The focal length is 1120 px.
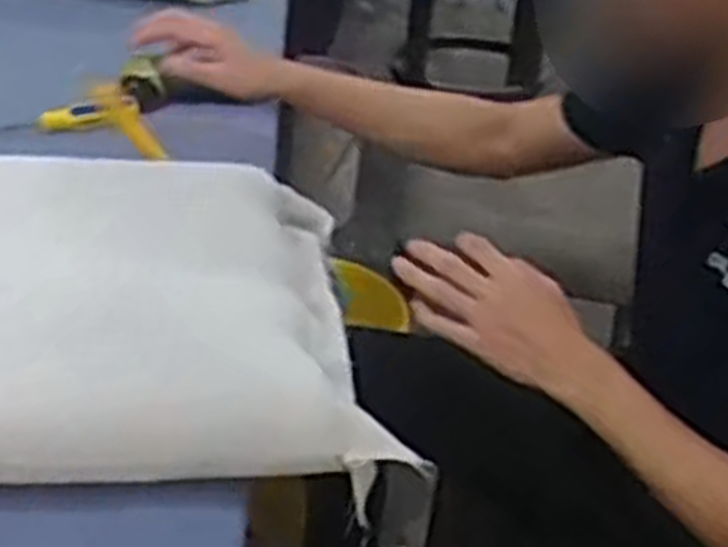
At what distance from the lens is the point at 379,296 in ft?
6.226

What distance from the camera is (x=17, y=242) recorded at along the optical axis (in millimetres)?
938

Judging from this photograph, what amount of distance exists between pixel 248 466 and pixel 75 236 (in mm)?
285

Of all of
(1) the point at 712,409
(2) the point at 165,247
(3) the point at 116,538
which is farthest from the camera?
(1) the point at 712,409

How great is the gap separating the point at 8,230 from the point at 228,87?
1.327 feet

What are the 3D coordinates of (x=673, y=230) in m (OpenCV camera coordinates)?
(0.267, -0.037, 1.021)

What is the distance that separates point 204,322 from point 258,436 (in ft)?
0.368

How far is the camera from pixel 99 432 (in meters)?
0.793

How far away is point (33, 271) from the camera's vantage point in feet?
2.974

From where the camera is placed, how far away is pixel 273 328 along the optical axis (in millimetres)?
893

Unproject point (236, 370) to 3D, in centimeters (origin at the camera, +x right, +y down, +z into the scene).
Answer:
(-9.6, 7.3, 83.6)

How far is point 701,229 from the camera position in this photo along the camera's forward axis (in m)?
1.002

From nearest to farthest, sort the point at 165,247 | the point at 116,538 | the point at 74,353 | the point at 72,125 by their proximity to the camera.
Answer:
the point at 116,538 → the point at 74,353 → the point at 165,247 → the point at 72,125

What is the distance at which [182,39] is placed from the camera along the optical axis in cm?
125.2

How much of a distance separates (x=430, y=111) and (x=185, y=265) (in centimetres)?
49.6

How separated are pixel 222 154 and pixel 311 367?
57.5 centimetres

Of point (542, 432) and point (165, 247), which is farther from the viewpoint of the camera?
point (542, 432)

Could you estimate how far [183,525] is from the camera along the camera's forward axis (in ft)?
2.494

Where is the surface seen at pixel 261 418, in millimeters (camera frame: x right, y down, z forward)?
(-74, 105, 810)

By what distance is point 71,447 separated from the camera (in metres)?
0.783

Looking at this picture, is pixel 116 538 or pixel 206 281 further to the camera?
pixel 206 281

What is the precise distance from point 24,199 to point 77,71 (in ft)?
1.962
